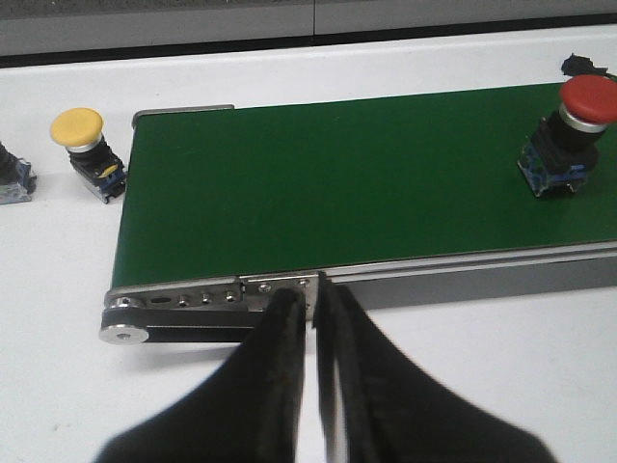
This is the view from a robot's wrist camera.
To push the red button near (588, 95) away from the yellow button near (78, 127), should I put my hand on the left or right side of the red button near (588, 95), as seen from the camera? left
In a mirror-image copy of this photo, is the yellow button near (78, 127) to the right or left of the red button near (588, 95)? right
